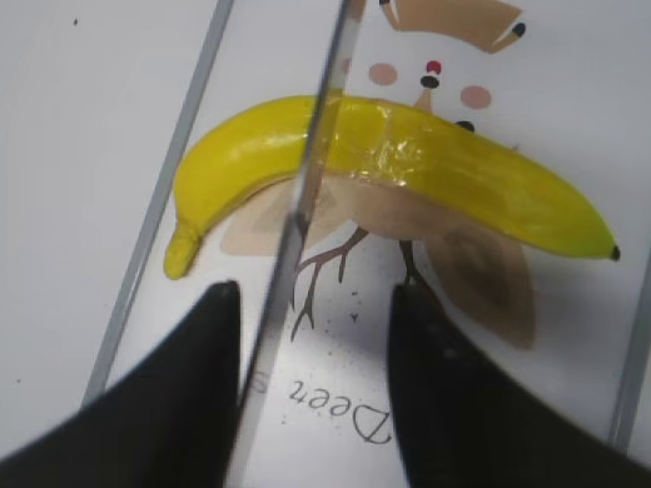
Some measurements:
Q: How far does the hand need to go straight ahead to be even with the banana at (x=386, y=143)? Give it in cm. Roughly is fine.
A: 13 centimeters
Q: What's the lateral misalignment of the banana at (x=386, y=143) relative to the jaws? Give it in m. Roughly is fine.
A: Right 0.03 meters
